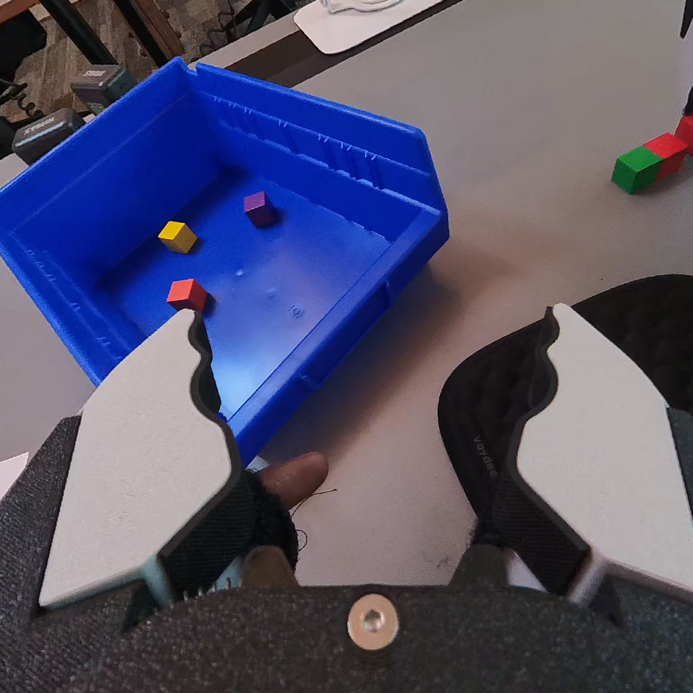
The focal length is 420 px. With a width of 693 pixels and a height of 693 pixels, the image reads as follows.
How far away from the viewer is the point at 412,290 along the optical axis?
0.30m

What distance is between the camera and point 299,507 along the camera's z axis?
259 millimetres

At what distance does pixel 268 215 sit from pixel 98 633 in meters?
0.36

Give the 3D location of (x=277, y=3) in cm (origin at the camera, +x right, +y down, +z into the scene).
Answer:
(-31.1, -158.6, 190.2)

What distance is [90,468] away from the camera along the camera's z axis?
0.08 meters

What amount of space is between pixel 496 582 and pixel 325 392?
0.24m

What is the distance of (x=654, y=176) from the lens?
278 millimetres

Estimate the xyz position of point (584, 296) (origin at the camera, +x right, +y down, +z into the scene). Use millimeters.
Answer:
(154, -33, 261)

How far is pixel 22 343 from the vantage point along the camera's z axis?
1.354 feet

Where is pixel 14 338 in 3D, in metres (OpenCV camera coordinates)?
(-0.310, -0.010, 0.421)

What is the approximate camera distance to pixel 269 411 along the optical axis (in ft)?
0.79

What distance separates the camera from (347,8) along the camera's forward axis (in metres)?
0.54

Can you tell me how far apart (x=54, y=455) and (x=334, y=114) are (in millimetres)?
259

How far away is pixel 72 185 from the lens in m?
0.37

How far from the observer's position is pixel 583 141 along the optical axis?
32.0 centimetres

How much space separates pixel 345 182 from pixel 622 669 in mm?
315
